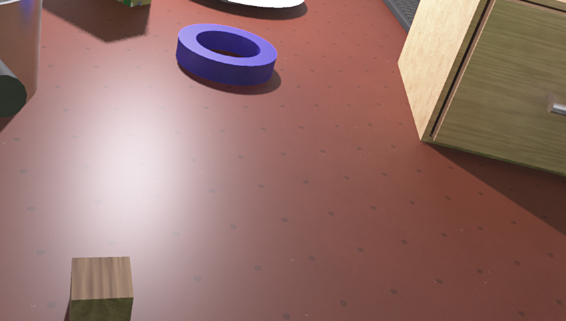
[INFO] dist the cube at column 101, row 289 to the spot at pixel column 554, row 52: 46.6 cm
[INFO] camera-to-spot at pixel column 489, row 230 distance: 49.6 cm
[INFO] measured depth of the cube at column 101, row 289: 29.8 cm
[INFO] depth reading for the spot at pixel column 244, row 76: 61.9 cm
